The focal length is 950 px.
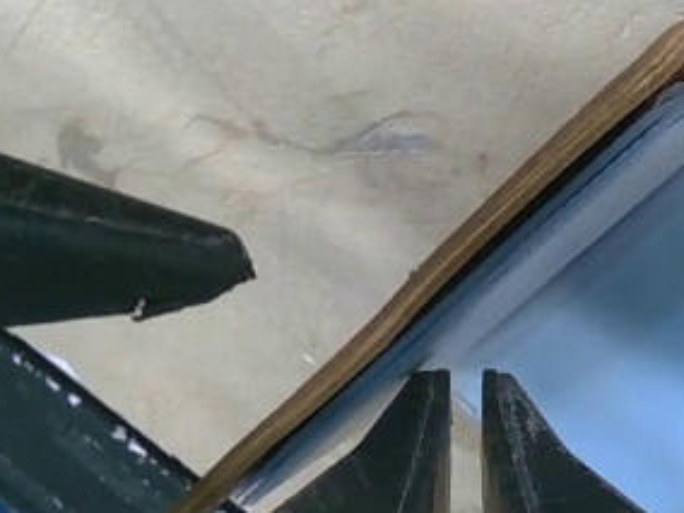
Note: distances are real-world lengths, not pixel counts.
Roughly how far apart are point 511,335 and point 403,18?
69mm

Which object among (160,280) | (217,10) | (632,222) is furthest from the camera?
(217,10)

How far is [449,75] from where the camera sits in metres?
0.19

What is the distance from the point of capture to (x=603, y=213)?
172mm

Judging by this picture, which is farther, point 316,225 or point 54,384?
point 54,384

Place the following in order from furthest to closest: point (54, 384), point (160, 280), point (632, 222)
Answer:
point (54, 384) → point (632, 222) → point (160, 280)

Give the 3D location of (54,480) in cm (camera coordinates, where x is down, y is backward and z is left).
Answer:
(6.9, -30.4, 8.8)

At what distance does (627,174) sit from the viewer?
165 millimetres

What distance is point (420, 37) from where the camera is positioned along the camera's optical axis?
192 mm

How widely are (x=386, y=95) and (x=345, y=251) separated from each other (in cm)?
3.9

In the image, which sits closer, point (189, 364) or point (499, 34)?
point (499, 34)

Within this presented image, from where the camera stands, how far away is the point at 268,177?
0.23 m

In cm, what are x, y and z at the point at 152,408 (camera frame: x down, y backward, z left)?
(4.3, -27.4, 5.2)

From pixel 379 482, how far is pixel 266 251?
0.459ft

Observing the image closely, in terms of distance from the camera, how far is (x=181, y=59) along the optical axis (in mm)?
229

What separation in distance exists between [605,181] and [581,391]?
4.7 centimetres

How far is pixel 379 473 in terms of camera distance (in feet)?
0.33

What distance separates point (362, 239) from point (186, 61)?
5.9 centimetres

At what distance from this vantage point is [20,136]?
0.881ft

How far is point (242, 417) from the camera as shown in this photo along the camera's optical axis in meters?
0.26

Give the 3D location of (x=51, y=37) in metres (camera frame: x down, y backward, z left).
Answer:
(-0.055, -0.251, 0.072)
